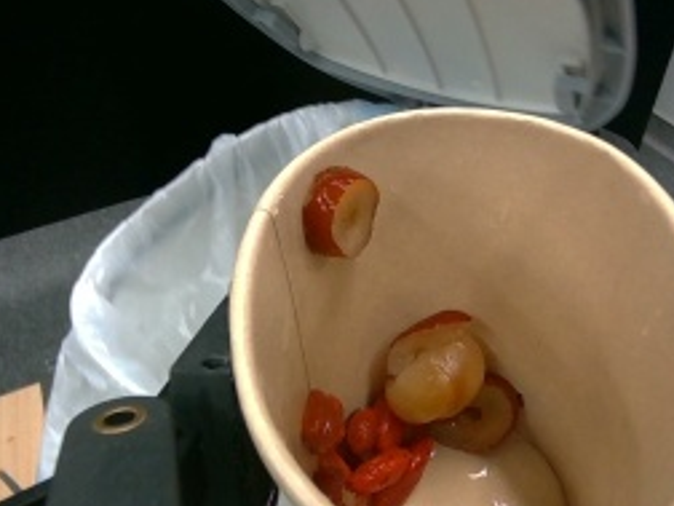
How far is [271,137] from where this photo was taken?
33.0 centimetres

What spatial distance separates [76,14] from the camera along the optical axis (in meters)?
1.048

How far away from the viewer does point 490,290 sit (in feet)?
0.430

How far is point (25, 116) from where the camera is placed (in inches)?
44.77

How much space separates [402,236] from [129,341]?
16.6 centimetres

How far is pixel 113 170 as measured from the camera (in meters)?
1.272

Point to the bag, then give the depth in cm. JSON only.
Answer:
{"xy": [145, 282], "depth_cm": 28.1}

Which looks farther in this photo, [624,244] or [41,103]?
[41,103]

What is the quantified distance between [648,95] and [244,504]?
163.3 cm

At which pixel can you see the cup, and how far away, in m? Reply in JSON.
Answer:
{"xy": [589, 322], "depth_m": 0.104}

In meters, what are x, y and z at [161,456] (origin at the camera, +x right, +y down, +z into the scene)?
(-0.018, 0.021, 0.063)

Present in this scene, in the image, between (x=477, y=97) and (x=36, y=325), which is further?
(x=36, y=325)

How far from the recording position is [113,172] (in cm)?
127.5

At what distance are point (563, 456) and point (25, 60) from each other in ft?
3.832

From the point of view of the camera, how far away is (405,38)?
0.271 m

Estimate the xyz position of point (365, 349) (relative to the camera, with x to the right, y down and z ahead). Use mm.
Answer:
(7, 22, 130)

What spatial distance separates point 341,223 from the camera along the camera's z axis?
0.090m

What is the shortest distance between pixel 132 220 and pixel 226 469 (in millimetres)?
218

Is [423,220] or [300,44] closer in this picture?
[423,220]
